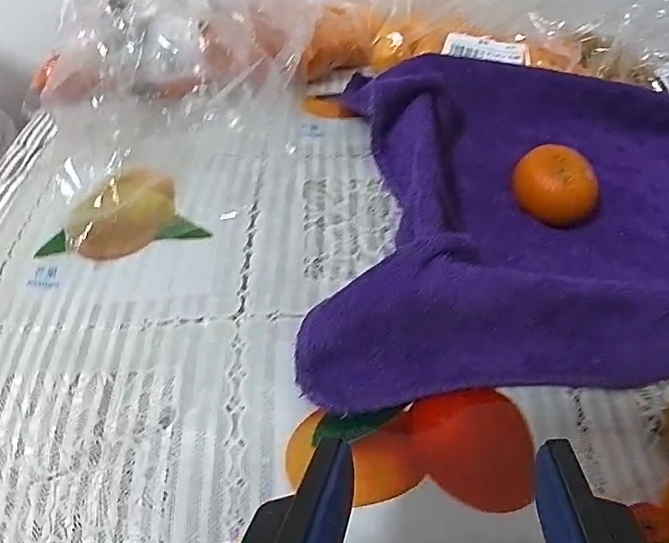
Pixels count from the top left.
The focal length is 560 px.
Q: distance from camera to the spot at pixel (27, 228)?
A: 0.260 metres
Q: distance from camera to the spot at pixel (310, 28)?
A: 0.341 metres
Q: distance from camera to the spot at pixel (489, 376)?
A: 0.189 metres
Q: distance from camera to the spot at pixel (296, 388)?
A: 0.192 metres
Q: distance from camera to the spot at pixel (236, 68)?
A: 0.317 metres
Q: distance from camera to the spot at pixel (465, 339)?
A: 0.183 metres
